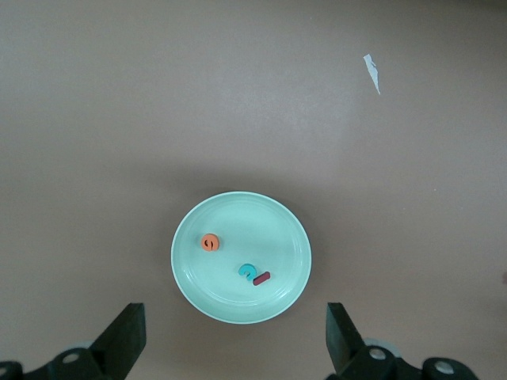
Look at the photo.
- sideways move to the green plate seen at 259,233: Right by 0.6 in
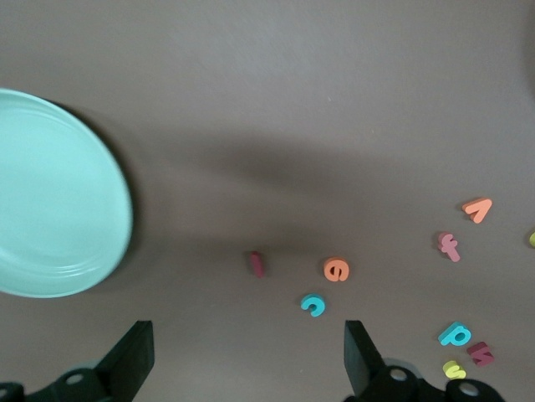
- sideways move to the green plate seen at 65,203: Left by 7.5 in
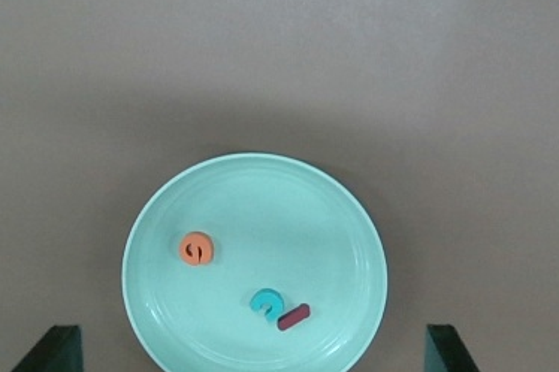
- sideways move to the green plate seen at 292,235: Right by 0.4 in
